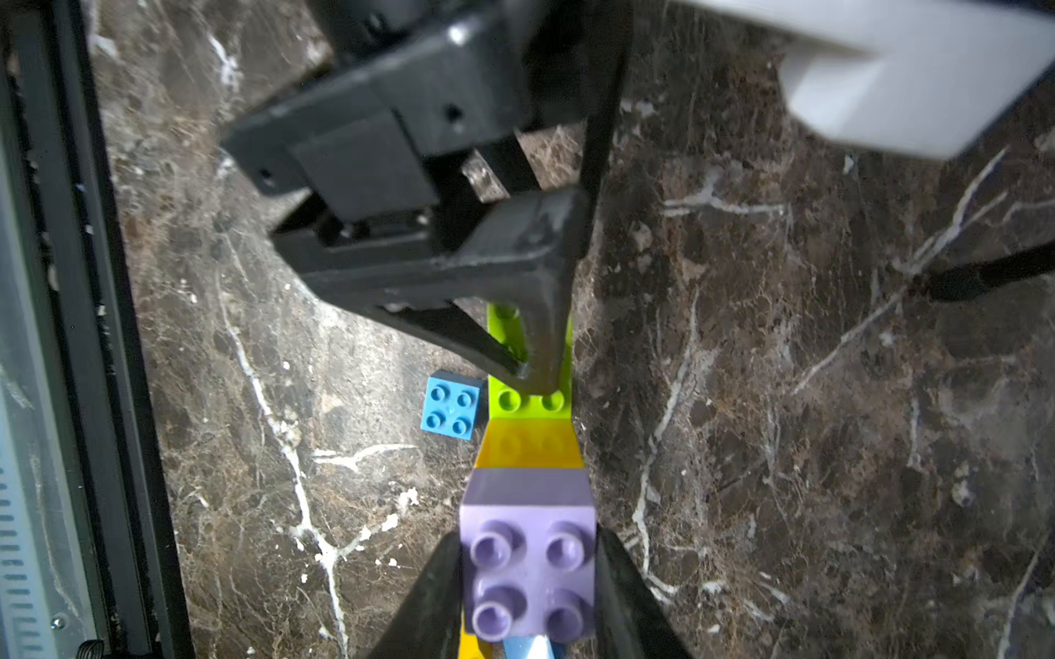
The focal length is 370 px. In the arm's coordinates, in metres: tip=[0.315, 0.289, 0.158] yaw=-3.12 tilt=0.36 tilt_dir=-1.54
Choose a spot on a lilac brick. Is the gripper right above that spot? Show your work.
Lilac brick: pixel (525, 513)
Going straight down, the gripper lands at: (524, 549)
Offset right in the picture ≈ 0.000 m
Offset up in the picture ≈ 0.014 m
Picture right, in the arm's axes = (cos(yaw), sin(yaw)) = (cos(-3.12), sin(-3.12)) = (-1.000, -0.022)
Picture up, in the arm's axes = (-sin(yaw), cos(yaw)) = (0.022, -1.000)
Move = offset right × picture right + offset up × picture up = 0.000 × (-1.000, -0.022) + 0.014 × (0.022, -1.000) = (0.000, -0.014) m
New position = tip + move = (0.315, 0.289) + (0.000, -0.014) = (0.315, 0.275) m
Length of the move = √(0.000² + (-0.014)²) = 0.014 m
Lined up (within 0.02 m)? 0.014 < 0.02, so yes
